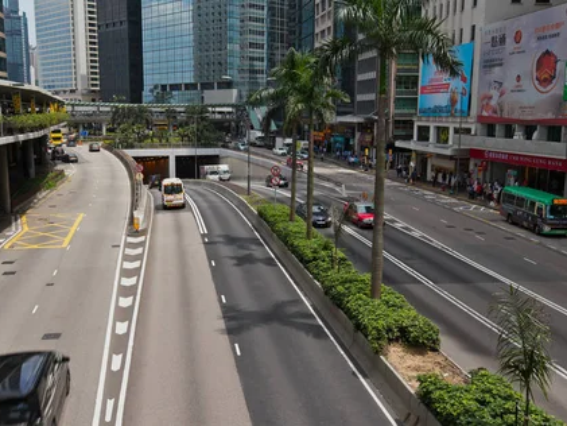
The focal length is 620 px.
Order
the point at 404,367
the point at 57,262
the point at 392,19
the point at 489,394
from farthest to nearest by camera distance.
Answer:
1. the point at 57,262
2. the point at 392,19
3. the point at 404,367
4. the point at 489,394

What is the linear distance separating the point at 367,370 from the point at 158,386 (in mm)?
6354

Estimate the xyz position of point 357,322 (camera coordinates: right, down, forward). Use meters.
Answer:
(2.40, 3.59, 20.39)

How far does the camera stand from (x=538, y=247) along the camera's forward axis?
1539 inches

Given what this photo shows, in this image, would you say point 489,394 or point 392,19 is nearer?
point 489,394

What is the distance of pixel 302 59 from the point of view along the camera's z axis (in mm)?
36303

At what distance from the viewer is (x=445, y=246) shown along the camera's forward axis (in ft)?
128

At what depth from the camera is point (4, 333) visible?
2186cm

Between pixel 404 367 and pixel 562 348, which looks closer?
pixel 404 367

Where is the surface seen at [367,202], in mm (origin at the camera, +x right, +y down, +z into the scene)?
(6291, -764, 47371)

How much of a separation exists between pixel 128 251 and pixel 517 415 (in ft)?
88.1

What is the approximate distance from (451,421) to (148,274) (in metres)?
20.3

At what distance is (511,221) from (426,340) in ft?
101

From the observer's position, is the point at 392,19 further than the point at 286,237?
No

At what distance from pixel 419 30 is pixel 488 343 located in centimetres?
1119

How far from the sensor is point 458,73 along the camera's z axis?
22.6 meters

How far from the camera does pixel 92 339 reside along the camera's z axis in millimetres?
21543

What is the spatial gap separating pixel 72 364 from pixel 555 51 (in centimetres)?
4535

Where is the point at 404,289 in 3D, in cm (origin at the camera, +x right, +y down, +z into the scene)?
(558, 352, 2903)

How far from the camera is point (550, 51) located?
167ft

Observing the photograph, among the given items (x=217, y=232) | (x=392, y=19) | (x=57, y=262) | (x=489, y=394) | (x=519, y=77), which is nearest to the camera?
(x=489, y=394)

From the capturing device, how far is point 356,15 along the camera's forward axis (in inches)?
836

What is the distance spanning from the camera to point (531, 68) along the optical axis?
176 feet
